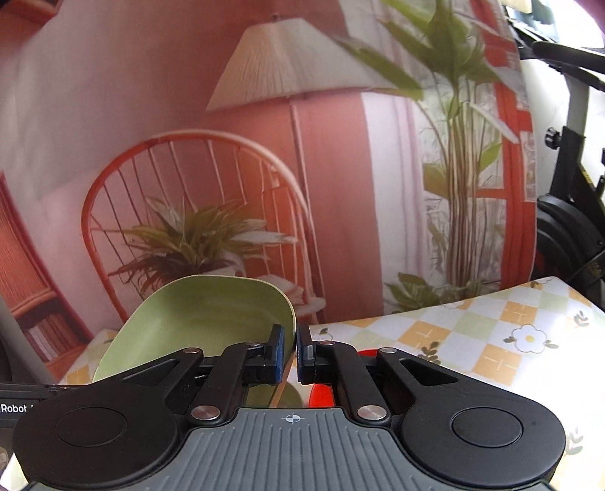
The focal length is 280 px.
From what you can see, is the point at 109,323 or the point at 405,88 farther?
the point at 109,323

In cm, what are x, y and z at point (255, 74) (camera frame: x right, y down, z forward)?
(-4.8, -26.7, 33.1)

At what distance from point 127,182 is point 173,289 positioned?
28.4cm

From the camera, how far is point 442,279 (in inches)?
20.09

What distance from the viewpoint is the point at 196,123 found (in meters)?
0.36

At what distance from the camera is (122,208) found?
40.2 cm

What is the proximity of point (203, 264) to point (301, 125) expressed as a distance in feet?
0.94

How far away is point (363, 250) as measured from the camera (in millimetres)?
488

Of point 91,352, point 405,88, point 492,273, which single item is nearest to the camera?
point 405,88

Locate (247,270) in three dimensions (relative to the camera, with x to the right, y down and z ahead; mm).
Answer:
(-76, 11, 500)

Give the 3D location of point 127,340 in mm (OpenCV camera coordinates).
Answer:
(-117, 55, 175)

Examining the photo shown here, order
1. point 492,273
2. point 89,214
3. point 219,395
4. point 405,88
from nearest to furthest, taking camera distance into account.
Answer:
1. point 219,395
2. point 405,88
3. point 89,214
4. point 492,273

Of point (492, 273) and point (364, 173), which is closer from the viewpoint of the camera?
point (364, 173)

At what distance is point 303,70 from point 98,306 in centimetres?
58.8

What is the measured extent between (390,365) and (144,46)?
0.48 meters

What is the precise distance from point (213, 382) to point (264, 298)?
113 millimetres

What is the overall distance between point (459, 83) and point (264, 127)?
0.35 metres

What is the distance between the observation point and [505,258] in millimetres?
480

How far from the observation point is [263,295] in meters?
0.18

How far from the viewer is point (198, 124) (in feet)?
1.17

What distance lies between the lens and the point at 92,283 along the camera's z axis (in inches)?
18.45

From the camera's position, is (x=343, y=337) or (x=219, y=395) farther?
(x=343, y=337)

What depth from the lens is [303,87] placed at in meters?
0.35
